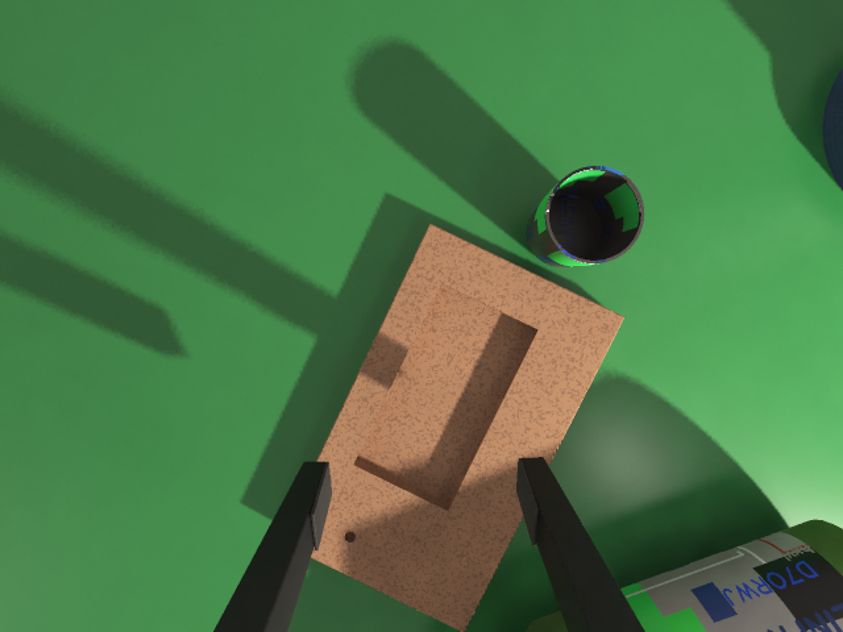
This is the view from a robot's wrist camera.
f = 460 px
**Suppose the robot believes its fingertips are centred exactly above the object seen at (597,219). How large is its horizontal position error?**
111 mm.

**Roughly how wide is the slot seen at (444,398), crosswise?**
45 mm.

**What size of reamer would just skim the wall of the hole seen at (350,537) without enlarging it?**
5 mm.

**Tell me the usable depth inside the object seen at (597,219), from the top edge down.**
36 mm.

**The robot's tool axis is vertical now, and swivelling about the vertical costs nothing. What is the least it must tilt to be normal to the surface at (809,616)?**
48°.

